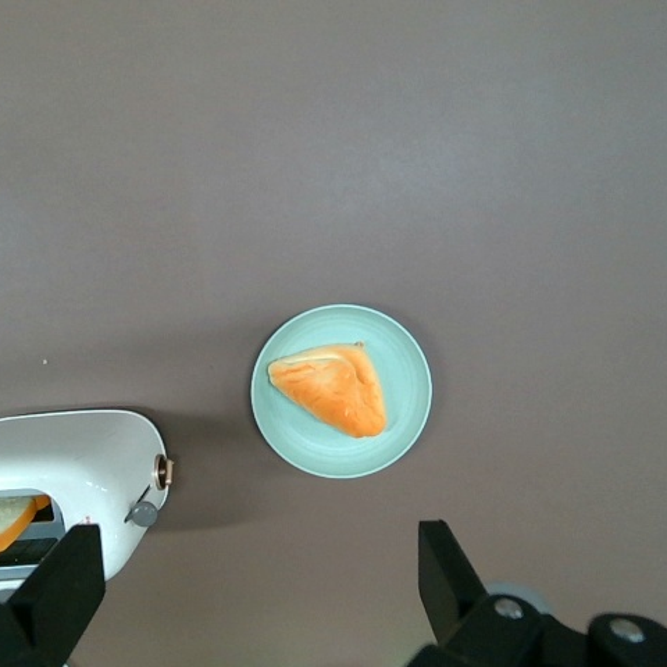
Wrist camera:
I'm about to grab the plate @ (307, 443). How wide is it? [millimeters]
Approx. 201 millimeters
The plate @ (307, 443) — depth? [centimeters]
Approx. 62.5 centimeters
